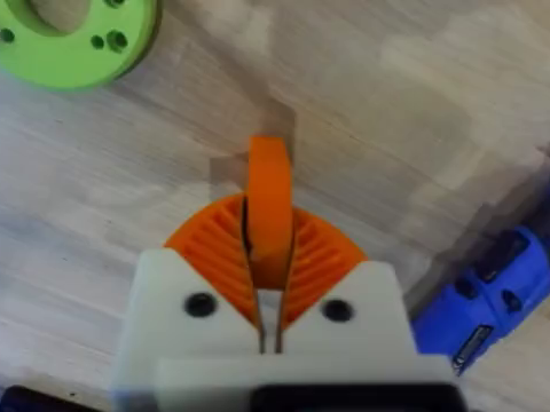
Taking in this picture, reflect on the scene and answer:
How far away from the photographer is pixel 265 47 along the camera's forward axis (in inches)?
8.78

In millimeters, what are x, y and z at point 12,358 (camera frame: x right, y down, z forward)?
(-190, 111, 299)

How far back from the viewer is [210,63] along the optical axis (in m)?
0.224

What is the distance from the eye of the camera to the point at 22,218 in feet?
0.833

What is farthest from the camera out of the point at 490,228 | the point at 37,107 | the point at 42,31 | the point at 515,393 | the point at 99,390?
the point at 515,393

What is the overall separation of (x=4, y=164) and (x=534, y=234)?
12.44 inches

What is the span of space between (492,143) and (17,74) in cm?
26.4

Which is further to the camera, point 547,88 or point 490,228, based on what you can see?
point 490,228

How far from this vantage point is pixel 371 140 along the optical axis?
0.249 m

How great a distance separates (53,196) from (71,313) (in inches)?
3.46

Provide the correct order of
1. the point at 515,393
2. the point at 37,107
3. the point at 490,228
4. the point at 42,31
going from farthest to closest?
the point at 515,393 > the point at 490,228 > the point at 37,107 > the point at 42,31

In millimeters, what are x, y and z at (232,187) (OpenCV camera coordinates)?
(-26, -12, 255)

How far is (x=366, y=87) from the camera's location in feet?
0.774

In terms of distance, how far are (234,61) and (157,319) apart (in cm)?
14.9

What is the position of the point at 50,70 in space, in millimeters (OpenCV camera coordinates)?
(-110, -67, 201)

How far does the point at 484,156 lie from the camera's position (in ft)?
0.849

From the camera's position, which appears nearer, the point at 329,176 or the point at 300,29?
the point at 300,29

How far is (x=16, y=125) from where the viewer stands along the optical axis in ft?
0.755

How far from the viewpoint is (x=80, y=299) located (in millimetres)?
282

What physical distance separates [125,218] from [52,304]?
0.286 feet

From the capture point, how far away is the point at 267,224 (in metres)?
0.182

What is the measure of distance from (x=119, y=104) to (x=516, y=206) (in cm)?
25.3

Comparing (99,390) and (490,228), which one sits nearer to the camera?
(490,228)
